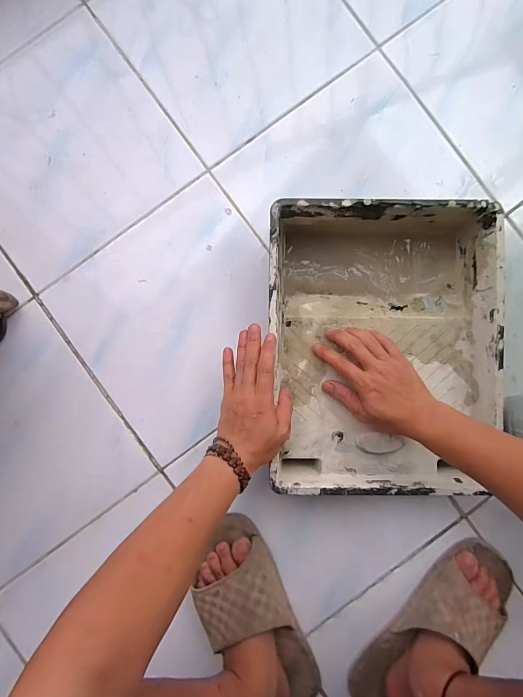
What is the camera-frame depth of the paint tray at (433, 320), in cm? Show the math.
Edges: (386, 199), (386, 495)
Real span across the line of sight: about 38.2 cm
Apparent span = 495 - 199 = 296 px
Focal length: about 360 px
Depth = focal length * real span / apparent span = 360 * 38.2 / 296 = 46.5 cm
